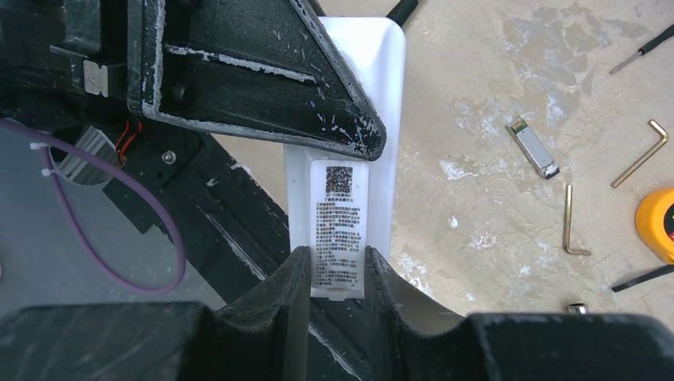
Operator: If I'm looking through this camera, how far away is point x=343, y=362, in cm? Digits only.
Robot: 33.3
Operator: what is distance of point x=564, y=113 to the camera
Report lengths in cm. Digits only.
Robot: 30.0
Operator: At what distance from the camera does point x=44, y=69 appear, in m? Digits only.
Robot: 0.232
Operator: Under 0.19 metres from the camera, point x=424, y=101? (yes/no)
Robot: No
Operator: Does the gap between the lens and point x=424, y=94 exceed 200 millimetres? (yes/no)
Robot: Yes
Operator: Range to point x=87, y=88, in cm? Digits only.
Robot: 10.0
